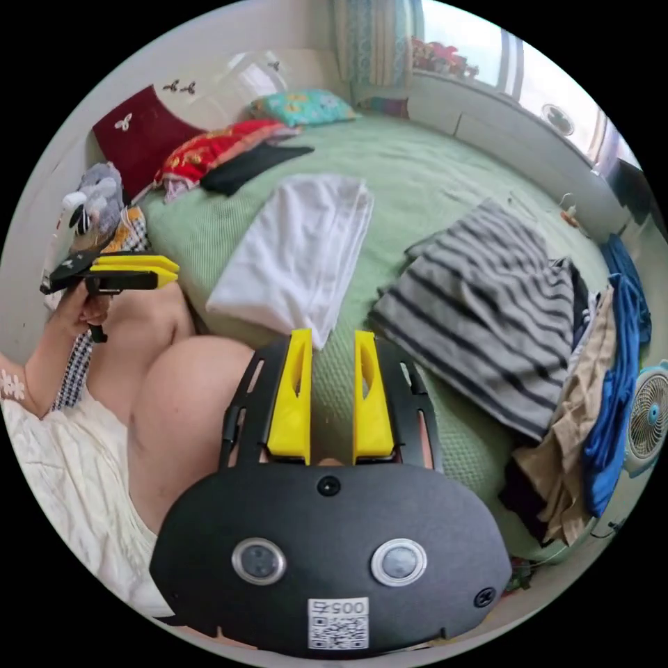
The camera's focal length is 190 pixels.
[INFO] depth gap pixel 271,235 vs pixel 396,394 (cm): 18
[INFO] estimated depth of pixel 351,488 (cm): 4
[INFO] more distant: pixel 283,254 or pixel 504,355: pixel 283,254
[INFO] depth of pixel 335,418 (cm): 18
